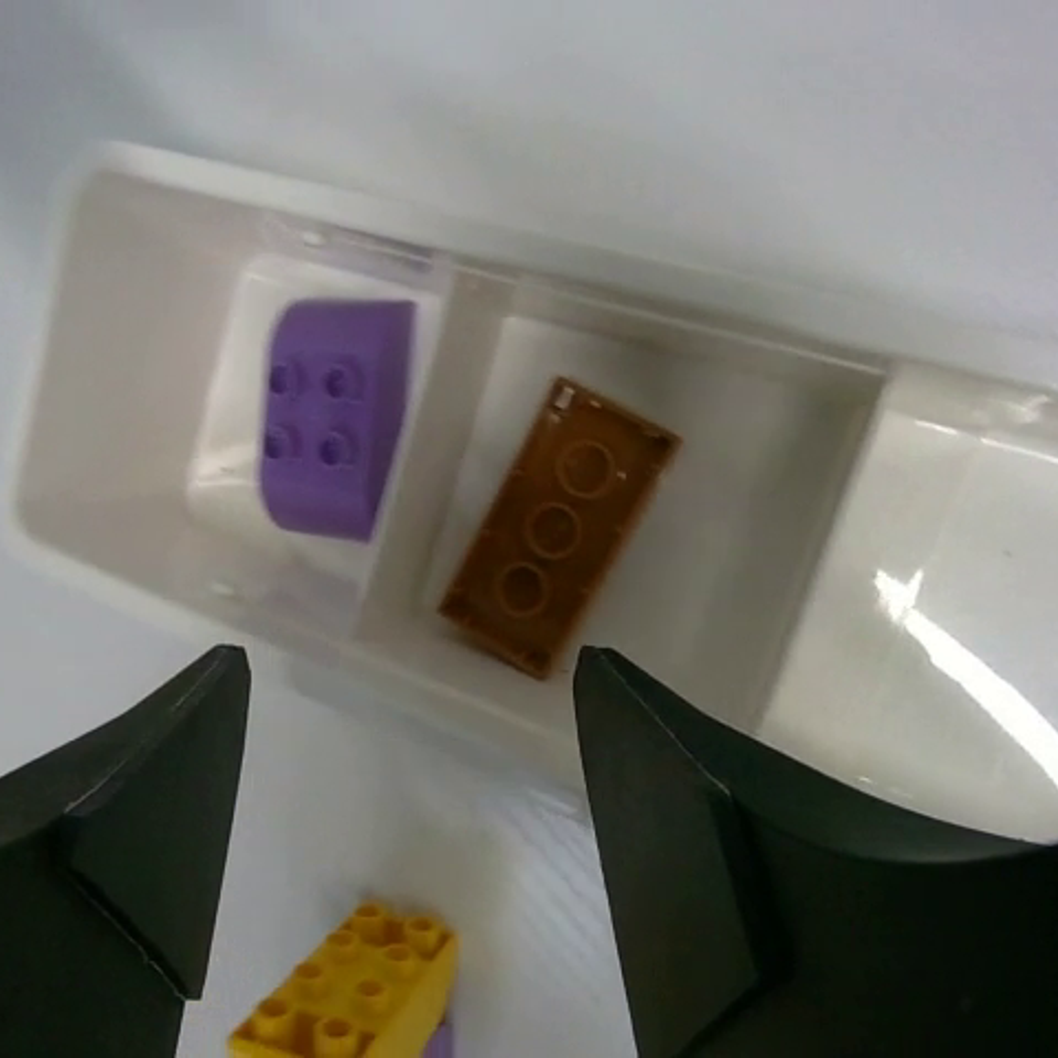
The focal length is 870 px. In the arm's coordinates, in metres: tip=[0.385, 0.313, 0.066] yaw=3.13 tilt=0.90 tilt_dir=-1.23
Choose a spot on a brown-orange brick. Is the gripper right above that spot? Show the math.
Brown-orange brick: pixel (560, 523)
Going straight down, the gripper lands at: (514, 624)
Gap right in the picture ≈ 0.011 m
Gap up in the picture ≈ 0.023 m
Picture right, in the arm's axes = (cos(yaw), sin(yaw)) = (cos(3.13), sin(3.13)) = (-1.000, 0.012)
Picture up, in the arm's axes = (-sin(yaw), cos(yaw)) = (-0.012, -1.000)
Move = gap right × picture right + gap up × picture up = 0.011 × (-1.000, 0.012) + 0.023 × (-0.012, -1.000) = (-0.011, -0.023) m
Goal = tip + move = (0.385, 0.313) + (-0.011, -0.023) = (0.374, 0.290) m
Distance to move = √((-0.011)² + (-0.023)²) = 0.025 m
Lined up (within 0.02 m)? 0.025 ≥ 0.02, so no
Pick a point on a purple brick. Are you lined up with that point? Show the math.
Purple brick: pixel (329, 413)
Going straight down, the gripper lands at: (514, 624)
Gap right in the picture ≈ -0.044 m
Gap up in the picture ≈ 0.050 m
Picture right, in the arm's axes = (cos(yaw), sin(yaw)) = (cos(3.13), sin(3.13)) = (-1.000, 0.012)
Picture up, in the arm's axes = (-sin(yaw), cos(yaw)) = (-0.012, -1.000)
Move = gap right × picture right + gap up × picture up = -0.044 × (-1.000, 0.012) + 0.050 × (-0.012, -1.000) = (0.043, -0.051) m
Goal = tip + move = (0.385, 0.313) + (0.043, -0.051) = (0.428, 0.262) m
Distance to move = √(0.043² + (-0.051)²) = 0.067 m
Lined up (within 0.02 m)? 0.067 ≥ 0.02, so no
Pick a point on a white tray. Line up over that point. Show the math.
White tray: pixel (124, 331)
Going straight down, the gripper lands at: (514, 624)
Gap right in the picture ≈ -0.095 m
Gap up in the picture ≈ 0.072 m
Picture right, in the arm's axes = (cos(yaw), sin(yaw)) = (cos(3.13), sin(3.13)) = (-1.000, 0.012)
Picture up, in the arm's axes = (-sin(yaw), cos(yaw)) = (-0.012, -1.000)
Move = gap right × picture right + gap up × picture up = -0.095 × (-1.000, 0.012) + 0.072 × (-0.012, -1.000) = (0.094, -0.073) m
Goal = tip + move = (0.385, 0.313) + (0.094, -0.073) = (0.479, 0.240) m
Distance to move = √(0.094² + (-0.073)²) = 0.119 m
Lined up already (within 0.02 m)? 0.119 ≥ 0.02, so no
